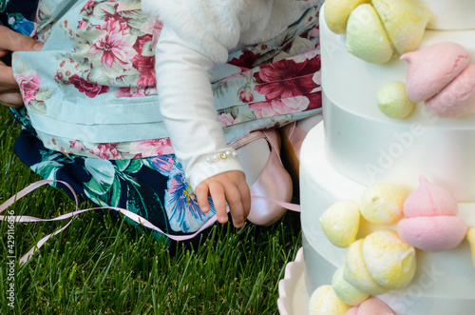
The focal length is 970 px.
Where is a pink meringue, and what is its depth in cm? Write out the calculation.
Pixel: (433, 68)
Opposite edges: (407, 89), (462, 47)
Size in the image = √((462 - 407)² + (89 - 47)²) = 69 px
Real size ≈ 6.6 cm
Distance = focal length · real size / size in the image = 970 · 6.6 / 69 = 92.8 cm
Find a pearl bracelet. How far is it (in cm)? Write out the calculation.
Pixel: (221, 156)
Opposite edges: (206, 160), (237, 152)
Size in the image = √((237 - 206)² + (160 - 152)²) = 32 px
Real size ≈ 4.2 cm
Distance = focal length · real size / size in the image = 970 · 4.2 / 32 = 127.3 cm
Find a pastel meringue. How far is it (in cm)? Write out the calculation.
Pixel: (431, 219)
Opposite edges: (419, 178), (444, 250)
Size in the image = √((444 - 419)² + (250 - 178)²) = 76 px
Real size ≈ 7.4 cm
Distance = focal length · real size / size in the image = 970 · 7.4 / 76 = 94.4 cm
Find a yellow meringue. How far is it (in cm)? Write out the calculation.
Pixel: (368, 35)
Opposite edges: (356, 7), (379, 63)
Size in the image = √((379 - 356)² + (63 - 7)²) = 61 px
Real size ≈ 5.9 cm
Distance = focal length · real size / size in the image = 970 · 5.9 / 61 = 93.8 cm
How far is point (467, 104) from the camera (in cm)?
92.6
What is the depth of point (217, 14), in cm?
126.8
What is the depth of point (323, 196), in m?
1.06
